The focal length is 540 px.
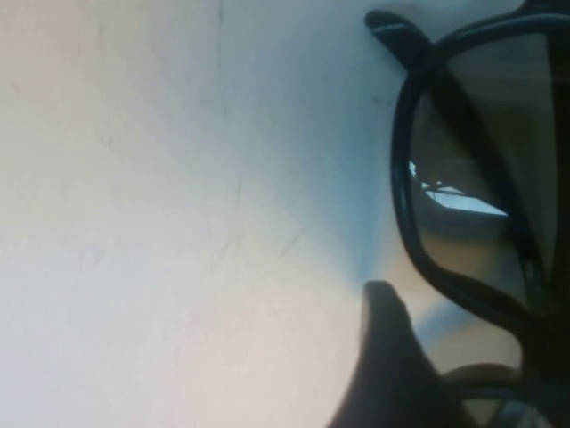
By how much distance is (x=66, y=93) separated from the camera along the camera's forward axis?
0.404ft

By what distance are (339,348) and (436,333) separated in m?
0.026

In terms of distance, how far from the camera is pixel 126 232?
0.133 meters

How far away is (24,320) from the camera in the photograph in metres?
0.139

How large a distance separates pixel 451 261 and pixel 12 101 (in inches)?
4.35

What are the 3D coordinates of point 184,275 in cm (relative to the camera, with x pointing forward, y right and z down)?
(13.7, -2.5, 1.3)

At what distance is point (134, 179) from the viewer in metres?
0.129

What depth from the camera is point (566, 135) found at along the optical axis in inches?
4.89

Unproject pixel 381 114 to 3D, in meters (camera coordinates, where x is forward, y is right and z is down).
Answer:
(0.126, 0.023, -0.026)

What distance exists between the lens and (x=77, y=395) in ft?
0.480

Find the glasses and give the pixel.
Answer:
(472,178)

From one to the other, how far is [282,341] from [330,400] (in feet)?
0.073

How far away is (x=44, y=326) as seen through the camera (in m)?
0.140

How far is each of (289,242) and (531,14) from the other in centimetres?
7.5

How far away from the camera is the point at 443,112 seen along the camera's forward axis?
0.126 m
